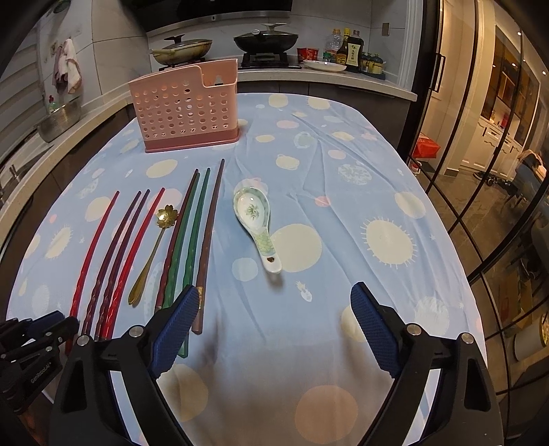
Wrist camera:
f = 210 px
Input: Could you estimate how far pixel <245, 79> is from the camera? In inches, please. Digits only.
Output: 26.0
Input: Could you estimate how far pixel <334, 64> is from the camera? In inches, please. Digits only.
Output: 30.0
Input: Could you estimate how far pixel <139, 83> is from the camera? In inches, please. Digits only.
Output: 8.9
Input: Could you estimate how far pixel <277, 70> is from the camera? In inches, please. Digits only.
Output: 25.9
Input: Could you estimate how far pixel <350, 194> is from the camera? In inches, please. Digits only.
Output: 10.0
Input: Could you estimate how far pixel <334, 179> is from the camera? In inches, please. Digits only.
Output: 10.7
